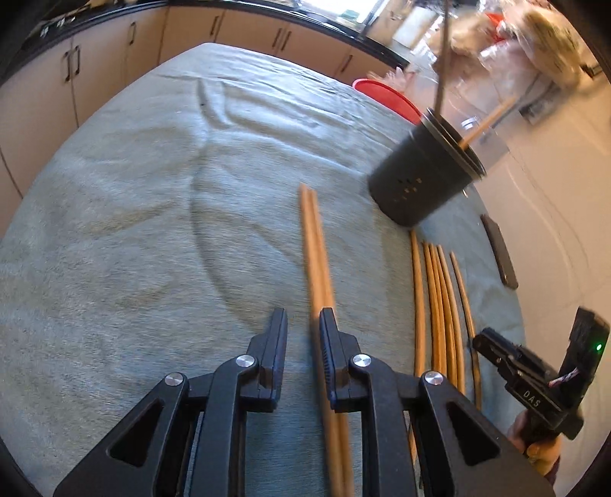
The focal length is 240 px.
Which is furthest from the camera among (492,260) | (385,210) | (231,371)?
(492,260)

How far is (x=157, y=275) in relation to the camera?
0.360 feet

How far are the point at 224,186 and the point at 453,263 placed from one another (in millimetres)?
257

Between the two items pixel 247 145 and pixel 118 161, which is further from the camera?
pixel 247 145

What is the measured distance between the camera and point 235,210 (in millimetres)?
150

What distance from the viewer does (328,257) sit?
0.16 m

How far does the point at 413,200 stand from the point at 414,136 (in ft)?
0.19

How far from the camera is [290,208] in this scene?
17.1 cm

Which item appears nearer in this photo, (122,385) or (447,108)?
(122,385)

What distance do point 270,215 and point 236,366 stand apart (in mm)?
110

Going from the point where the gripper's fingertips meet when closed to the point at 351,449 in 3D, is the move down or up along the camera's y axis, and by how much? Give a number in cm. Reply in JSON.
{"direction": "down", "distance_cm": 8.3}

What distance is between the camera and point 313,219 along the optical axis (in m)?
0.17

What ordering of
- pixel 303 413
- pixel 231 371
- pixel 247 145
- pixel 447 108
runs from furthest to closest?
pixel 447 108
pixel 247 145
pixel 303 413
pixel 231 371

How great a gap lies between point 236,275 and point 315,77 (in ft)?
1.37

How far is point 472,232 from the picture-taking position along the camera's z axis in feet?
1.04

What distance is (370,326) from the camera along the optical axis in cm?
15.4

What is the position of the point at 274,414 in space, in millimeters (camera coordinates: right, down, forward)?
(-15, 84, 102)

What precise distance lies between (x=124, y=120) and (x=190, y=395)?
22.7 centimetres

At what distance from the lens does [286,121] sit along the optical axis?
22.9cm

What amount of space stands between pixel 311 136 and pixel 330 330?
0.684ft

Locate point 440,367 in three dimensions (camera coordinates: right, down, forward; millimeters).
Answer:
(114, 94, 154)

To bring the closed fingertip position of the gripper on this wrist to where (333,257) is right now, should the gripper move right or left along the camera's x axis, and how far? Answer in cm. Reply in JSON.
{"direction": "right", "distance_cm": 2.1}

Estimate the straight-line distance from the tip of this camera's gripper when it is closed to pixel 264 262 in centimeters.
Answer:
4.0

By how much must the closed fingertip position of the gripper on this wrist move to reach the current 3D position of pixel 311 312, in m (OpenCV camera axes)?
(0.005, 0.000, 0.009)

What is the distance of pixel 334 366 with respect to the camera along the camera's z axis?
77mm

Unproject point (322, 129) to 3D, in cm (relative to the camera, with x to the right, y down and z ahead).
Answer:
(2.2, -14.9, 25.0)
